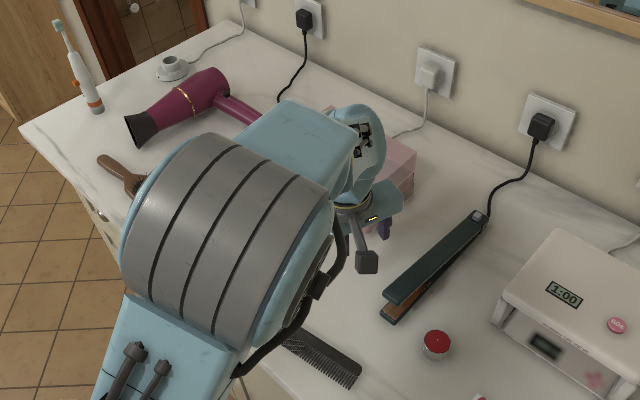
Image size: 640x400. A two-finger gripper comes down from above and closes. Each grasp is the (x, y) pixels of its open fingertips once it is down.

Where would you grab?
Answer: [[416, 257], [451, 276]]

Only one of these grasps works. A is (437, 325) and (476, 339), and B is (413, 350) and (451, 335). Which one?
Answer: B

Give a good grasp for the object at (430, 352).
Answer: [[415, 342], [455, 355]]

